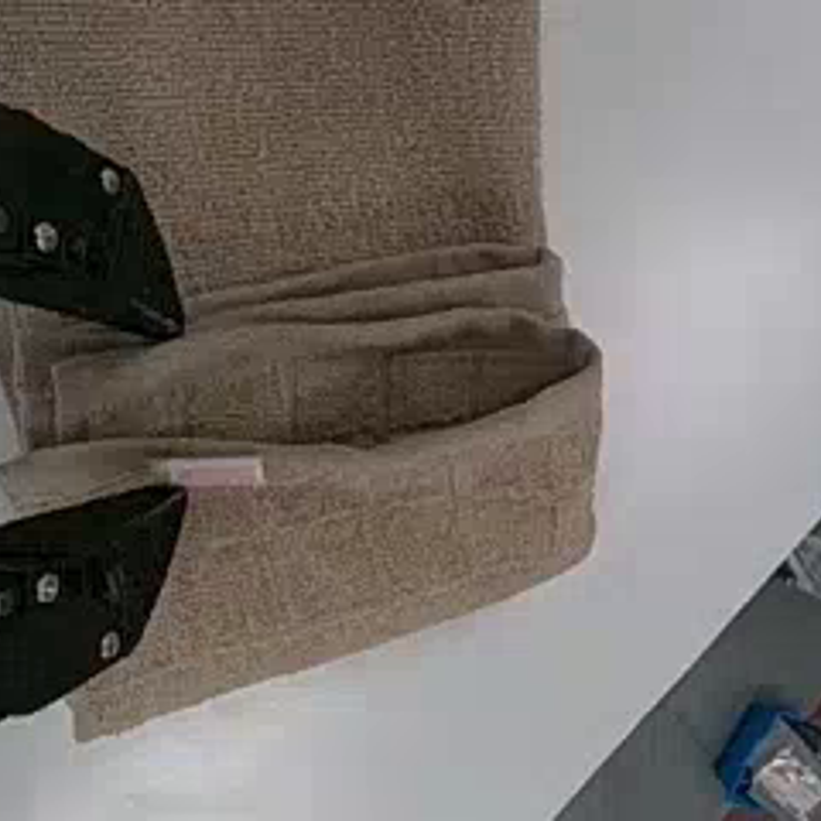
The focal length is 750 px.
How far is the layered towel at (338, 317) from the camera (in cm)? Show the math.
Actual span: about 17.4 cm
Opposite edges: (1, 371), (558, 282)
Apparent span = sqrt((558 - 1)^2 + (371 - 282)^2) = 564 px
Depth = focal length * actual span / apparent span = 750 * 17.4 / 564 = 23.1 cm
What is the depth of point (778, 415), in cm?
34.7
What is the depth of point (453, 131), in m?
0.239
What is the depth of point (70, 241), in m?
0.152
